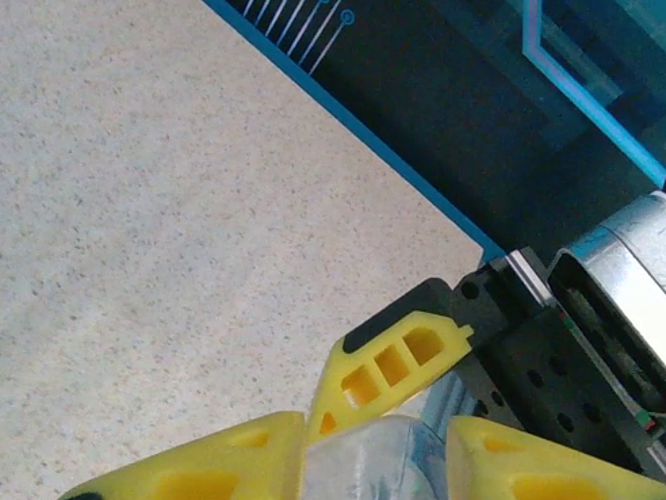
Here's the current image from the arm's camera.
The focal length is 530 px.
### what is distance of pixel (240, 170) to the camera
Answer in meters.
Around 0.542 meters.

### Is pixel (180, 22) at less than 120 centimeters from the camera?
yes

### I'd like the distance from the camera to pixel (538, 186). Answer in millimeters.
636 millimeters.

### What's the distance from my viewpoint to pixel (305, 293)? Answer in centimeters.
Maybe 50.7 centimeters.

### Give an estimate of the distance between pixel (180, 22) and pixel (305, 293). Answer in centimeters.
I'd say 34.6 centimeters.

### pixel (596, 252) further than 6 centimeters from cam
yes

